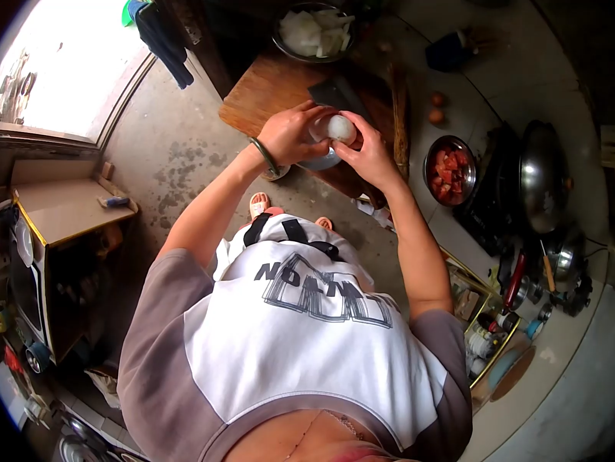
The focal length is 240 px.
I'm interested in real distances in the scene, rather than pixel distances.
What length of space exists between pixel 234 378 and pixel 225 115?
0.503m

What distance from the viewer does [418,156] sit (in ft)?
1.908

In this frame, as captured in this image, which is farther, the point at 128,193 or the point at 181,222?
the point at 128,193

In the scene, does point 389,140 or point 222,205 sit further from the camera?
point 389,140

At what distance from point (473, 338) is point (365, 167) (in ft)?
5.803

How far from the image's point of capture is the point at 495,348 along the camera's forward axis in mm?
1164

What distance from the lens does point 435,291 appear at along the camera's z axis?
0.326 meters

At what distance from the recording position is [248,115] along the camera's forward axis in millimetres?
471

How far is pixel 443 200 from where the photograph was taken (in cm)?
57.1

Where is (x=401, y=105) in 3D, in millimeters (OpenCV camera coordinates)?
(216, -293, 465)

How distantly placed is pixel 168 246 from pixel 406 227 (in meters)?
0.357

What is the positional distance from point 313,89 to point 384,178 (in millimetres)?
307

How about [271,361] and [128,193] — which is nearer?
[271,361]

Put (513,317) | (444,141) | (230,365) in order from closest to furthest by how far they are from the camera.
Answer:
1. (230,365)
2. (444,141)
3. (513,317)

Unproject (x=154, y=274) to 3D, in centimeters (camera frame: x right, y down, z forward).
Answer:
(-20.0, 5.7, 25.8)

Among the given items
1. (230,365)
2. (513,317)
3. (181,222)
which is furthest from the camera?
(513,317)

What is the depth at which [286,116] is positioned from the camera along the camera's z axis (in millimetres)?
309

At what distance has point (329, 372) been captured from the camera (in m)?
0.180

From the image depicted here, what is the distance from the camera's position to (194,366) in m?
0.164

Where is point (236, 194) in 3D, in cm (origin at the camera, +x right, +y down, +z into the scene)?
(-10.0, -5.0, 31.9)

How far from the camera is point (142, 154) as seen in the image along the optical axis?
117.8cm

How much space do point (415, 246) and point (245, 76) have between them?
0.505m

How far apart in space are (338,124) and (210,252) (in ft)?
0.906
